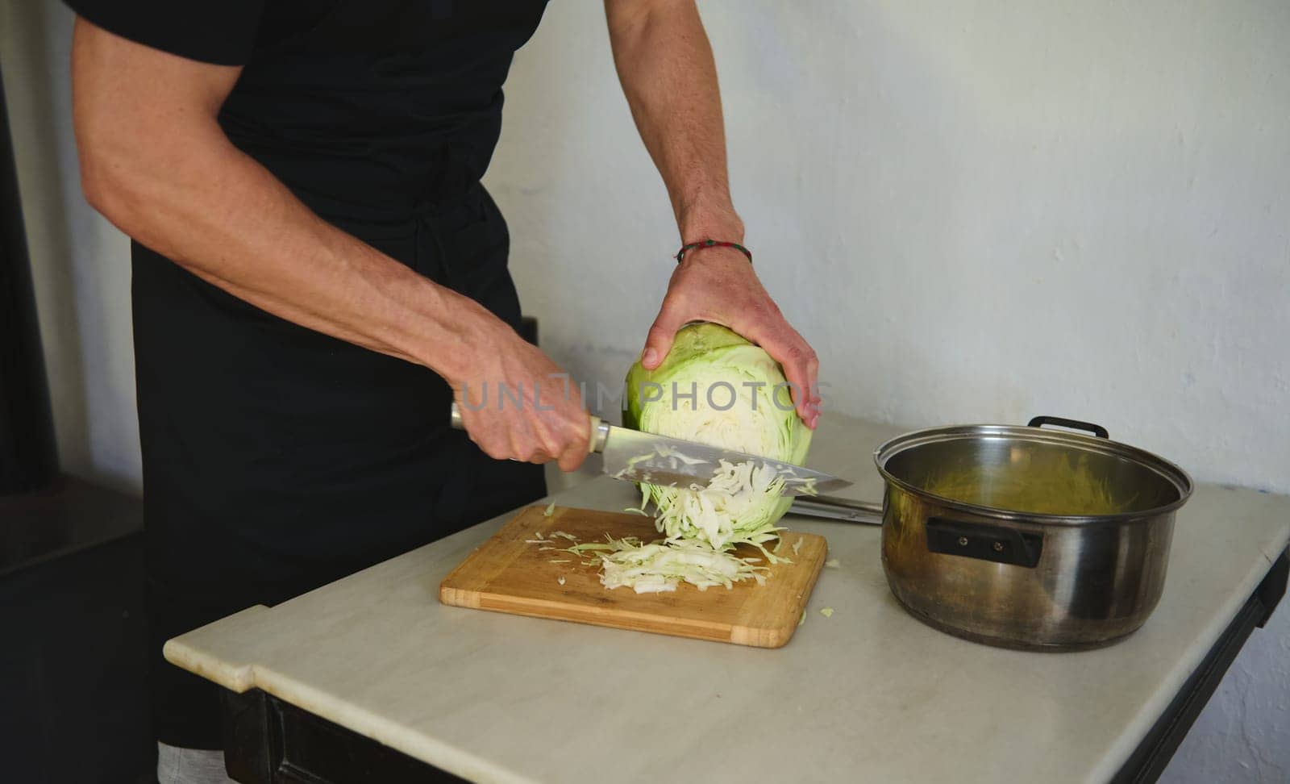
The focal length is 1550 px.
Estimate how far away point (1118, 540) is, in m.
0.985
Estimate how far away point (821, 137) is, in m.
1.522
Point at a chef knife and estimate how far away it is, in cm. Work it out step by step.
Position in the image: (681, 460)
Edges: (453, 422), (848, 484)
Apparent span = sqrt((848 - 453)^2 + (484 - 422)^2) = 400 px
Real span ≈ 29.9 cm
Distance = focal length * real span / apparent span = 1550 * 29.9 / 400 = 115.9 cm
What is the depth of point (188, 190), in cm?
98.8
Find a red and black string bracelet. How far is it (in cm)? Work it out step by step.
Position in the image: (711, 245)
Edges: (676, 252), (750, 250)
Apparent span = sqrt((750 - 676)^2 + (252 - 250)^2) = 74 px
Real span ≈ 6.2 cm
Distance = focal length * real span / apparent span = 1550 * 6.2 / 74 = 129.9 cm
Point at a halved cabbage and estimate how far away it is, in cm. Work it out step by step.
Position in the image: (726, 419)
Edges: (698, 324), (739, 543)
Apparent span = sqrt((739 - 698)^2 + (543 - 324)^2) = 223 px
Real span ≈ 17.1 cm
Distance = focal length * real span / apparent span = 1550 * 17.1 / 223 = 118.9 cm
